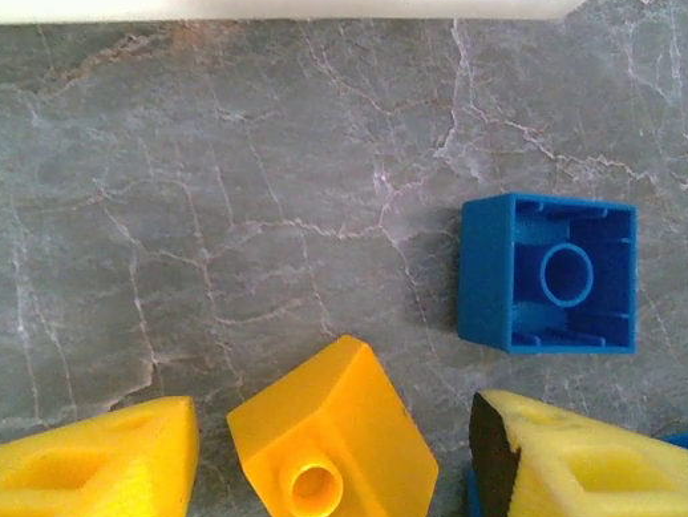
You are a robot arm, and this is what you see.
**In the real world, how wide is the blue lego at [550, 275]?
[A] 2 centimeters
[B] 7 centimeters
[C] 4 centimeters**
C

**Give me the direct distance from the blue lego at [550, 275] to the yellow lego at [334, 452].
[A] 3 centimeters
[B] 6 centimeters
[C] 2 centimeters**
B

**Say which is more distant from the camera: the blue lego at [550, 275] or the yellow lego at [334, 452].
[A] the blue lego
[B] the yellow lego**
A

